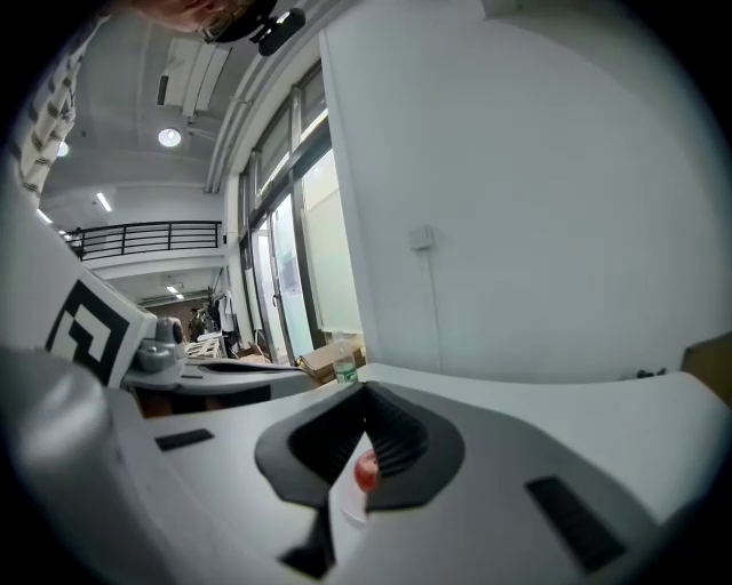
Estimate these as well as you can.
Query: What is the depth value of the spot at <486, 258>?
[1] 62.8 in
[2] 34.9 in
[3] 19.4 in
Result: 3
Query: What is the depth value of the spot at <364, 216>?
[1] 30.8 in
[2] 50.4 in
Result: 1
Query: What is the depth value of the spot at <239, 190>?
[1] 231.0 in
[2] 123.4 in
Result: 2
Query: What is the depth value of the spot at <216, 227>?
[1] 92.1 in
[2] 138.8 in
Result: 2
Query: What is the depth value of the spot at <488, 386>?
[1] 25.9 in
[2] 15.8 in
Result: 2
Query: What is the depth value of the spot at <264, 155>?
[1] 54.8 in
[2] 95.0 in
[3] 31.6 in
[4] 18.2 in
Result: 2
